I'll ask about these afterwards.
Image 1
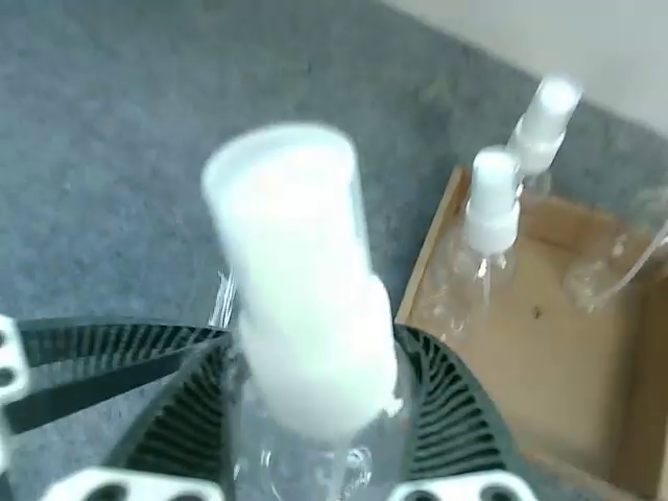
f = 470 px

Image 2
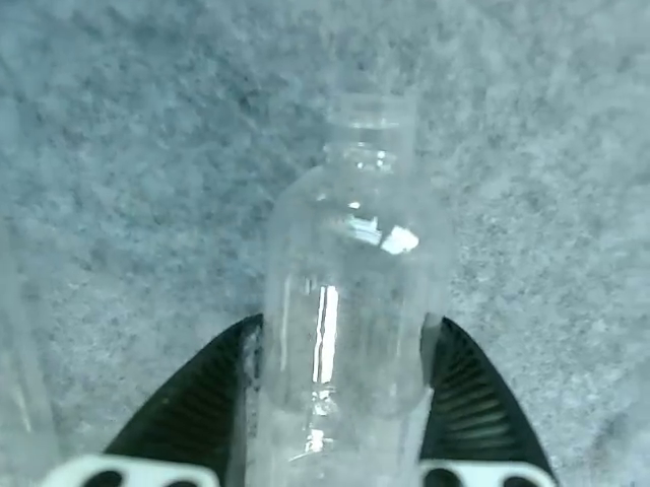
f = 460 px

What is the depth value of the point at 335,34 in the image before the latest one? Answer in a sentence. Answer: I'd estimate 0.435 meters.
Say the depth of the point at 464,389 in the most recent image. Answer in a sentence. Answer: It's 0.096 meters away.
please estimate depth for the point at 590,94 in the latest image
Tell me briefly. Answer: 0.120 meters or so.
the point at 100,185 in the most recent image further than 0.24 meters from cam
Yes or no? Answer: no
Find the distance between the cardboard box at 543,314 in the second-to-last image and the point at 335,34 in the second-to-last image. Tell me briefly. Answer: Somewhere around 0.305 meters.
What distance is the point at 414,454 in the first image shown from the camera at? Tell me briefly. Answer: 0.082 meters or so.
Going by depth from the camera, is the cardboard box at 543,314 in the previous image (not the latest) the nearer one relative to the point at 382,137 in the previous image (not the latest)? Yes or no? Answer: yes
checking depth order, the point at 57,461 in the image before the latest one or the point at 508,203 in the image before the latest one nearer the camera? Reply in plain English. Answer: The point at 508,203 in the image before the latest one, it seems.
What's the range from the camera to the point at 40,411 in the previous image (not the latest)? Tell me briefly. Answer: 0.123 meters, roughly.
